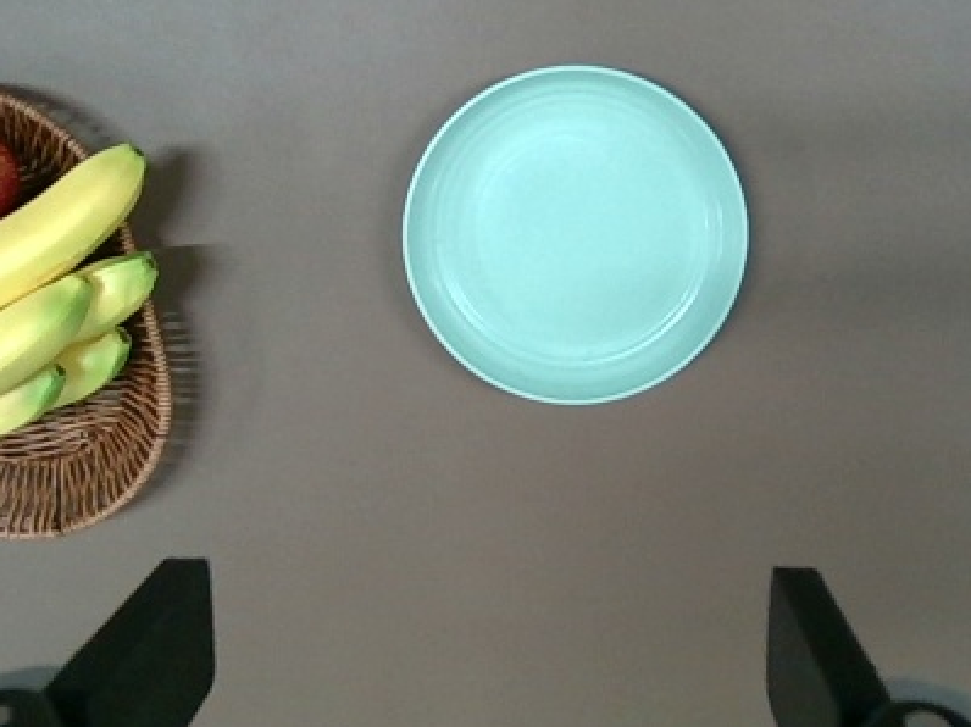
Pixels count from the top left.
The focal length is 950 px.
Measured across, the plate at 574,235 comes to 20.1 centimeters.
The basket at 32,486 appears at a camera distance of 59.0 centimeters.
